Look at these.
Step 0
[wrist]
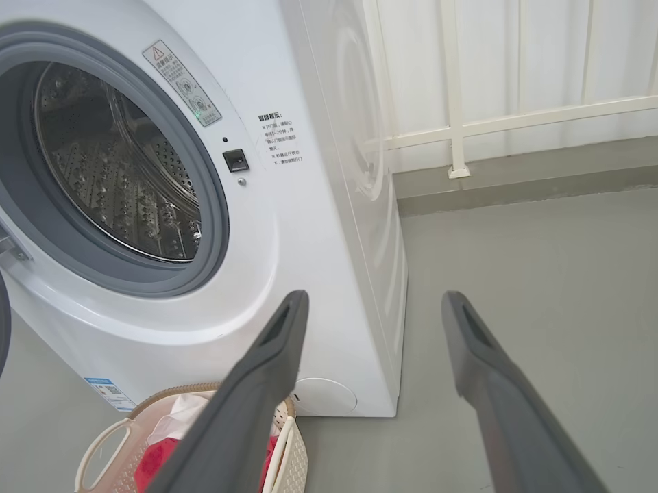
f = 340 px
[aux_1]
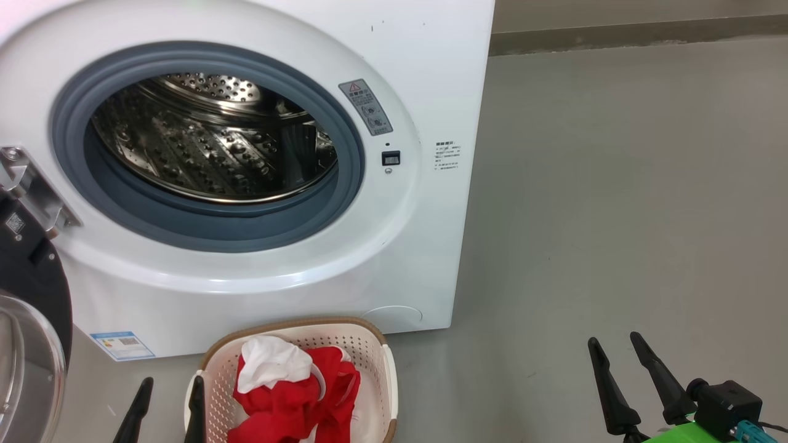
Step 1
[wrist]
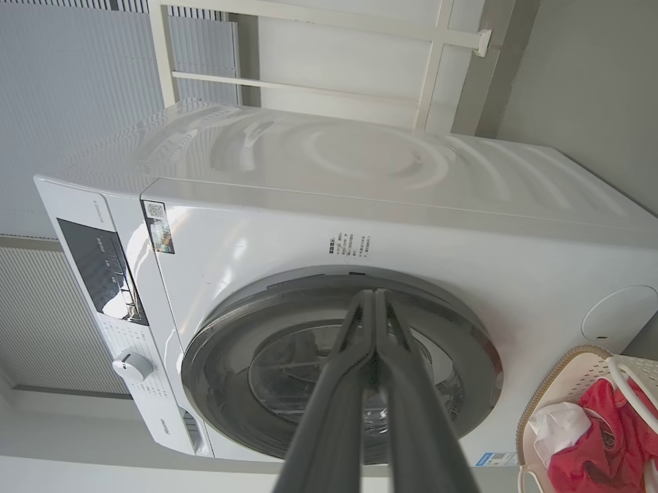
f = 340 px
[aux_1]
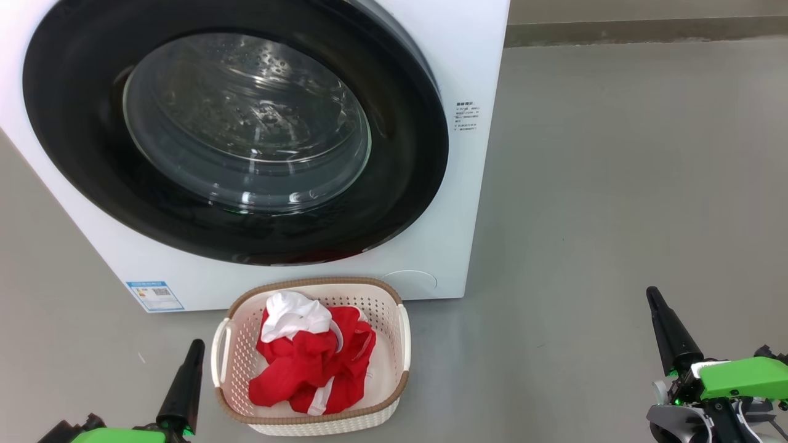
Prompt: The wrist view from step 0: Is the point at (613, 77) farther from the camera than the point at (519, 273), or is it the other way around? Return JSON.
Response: {"estimate": "point at (613, 77)"}

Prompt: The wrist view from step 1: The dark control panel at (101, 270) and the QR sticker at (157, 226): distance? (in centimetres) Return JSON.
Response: {"estimate_cm": 11.4}

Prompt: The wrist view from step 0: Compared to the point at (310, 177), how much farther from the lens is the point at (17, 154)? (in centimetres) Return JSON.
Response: {"estimate_cm": 14.2}

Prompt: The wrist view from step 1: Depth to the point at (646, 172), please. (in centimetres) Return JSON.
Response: {"estimate_cm": 49.5}

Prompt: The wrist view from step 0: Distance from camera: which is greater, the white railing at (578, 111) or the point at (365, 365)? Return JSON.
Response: {"estimate": "white railing at (578, 111)"}

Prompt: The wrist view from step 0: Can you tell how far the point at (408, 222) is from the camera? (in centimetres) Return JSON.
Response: {"estimate_cm": 116.5}

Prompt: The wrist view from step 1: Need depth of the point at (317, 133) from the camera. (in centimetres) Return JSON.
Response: {"estimate_cm": 65.8}

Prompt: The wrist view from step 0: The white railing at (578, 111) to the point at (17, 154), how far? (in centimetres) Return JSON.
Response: {"estimate_cm": 135.4}

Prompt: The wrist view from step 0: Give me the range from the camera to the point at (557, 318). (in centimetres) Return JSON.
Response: {"estimate_cm": 64.6}

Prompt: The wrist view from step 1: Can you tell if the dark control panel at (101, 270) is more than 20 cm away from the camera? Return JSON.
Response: {"estimate": true}

